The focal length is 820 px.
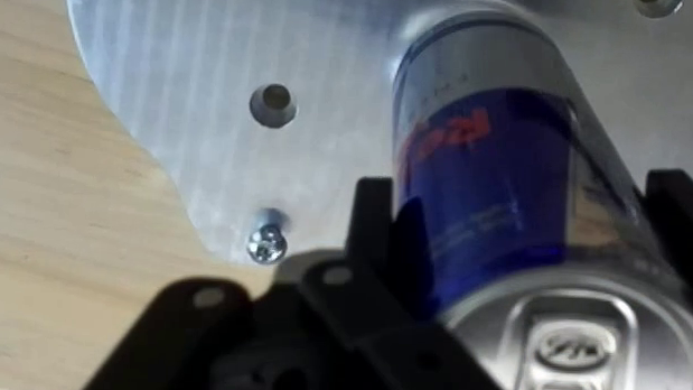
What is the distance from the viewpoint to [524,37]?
212mm

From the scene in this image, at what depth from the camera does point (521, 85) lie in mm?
176

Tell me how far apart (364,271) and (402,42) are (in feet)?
0.451

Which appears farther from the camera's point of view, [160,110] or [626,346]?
[160,110]

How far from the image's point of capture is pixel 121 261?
0.305 metres

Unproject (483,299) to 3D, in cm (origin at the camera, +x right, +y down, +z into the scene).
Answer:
(2.0, 1.6, 12.3)

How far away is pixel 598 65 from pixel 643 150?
0.033 meters

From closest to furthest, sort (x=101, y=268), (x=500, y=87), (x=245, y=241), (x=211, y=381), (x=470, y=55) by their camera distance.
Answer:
(x=211, y=381), (x=500, y=87), (x=470, y=55), (x=245, y=241), (x=101, y=268)

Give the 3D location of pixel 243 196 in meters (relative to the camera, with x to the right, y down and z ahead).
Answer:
(-0.034, 0.000, 0.272)

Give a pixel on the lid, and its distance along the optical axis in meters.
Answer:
[672,347], 0.124 meters

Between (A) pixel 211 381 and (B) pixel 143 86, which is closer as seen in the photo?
(A) pixel 211 381

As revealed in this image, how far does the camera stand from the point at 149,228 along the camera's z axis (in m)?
0.299

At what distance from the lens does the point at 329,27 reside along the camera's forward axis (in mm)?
246

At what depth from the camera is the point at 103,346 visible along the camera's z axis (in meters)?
0.321

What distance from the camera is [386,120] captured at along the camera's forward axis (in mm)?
259

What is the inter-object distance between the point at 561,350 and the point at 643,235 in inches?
0.95

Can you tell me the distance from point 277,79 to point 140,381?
0.163m

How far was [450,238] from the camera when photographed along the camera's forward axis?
136 millimetres
